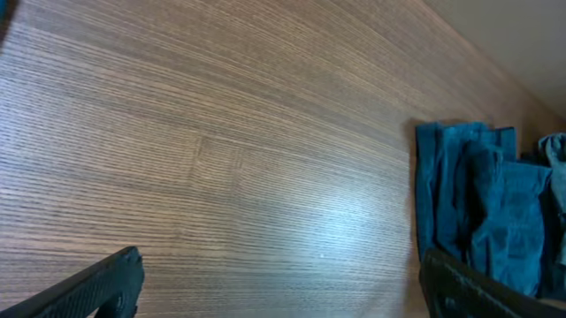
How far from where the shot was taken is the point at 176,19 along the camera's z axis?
0.745 ft

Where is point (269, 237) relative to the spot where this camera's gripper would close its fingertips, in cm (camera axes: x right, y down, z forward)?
(-1.2, 3.5, 15.8)

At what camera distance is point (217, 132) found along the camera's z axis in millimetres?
237

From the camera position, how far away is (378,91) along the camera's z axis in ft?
1.134

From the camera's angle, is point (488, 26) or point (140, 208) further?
point (488, 26)

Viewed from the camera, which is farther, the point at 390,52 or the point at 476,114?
the point at 476,114

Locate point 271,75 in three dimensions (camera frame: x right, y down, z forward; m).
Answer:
(-0.012, -0.079, 0.268)

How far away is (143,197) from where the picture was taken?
0.672ft

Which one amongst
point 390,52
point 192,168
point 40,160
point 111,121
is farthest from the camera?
point 390,52

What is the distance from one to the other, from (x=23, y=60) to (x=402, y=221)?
37.7 centimetres

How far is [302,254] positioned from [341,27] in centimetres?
24.8

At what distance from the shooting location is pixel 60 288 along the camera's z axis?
65mm

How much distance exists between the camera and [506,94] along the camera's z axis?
53.1 centimetres

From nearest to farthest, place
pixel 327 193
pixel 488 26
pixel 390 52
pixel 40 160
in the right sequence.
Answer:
1. pixel 40 160
2. pixel 327 193
3. pixel 390 52
4. pixel 488 26

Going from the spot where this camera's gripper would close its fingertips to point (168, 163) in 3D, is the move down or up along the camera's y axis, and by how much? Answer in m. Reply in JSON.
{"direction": "up", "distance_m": 0.031}

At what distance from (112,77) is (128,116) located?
2.9cm

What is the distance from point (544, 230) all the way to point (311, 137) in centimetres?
49.4

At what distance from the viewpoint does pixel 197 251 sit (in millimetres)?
221

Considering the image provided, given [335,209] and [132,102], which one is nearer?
[132,102]

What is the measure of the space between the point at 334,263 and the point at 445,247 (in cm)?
17.8

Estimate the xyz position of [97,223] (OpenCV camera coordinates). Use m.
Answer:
(-0.124, 0.042, 0.189)

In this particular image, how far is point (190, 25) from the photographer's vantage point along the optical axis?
9.16 inches

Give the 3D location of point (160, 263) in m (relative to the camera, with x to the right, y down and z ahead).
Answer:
(-0.089, 0.075, 0.206)

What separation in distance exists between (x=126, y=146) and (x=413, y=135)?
33.0 cm

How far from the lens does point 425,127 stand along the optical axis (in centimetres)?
37.6

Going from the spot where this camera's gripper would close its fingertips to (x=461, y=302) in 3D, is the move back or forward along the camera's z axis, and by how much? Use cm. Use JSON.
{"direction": "back", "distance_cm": 2.1}

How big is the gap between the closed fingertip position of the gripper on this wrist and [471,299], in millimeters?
54
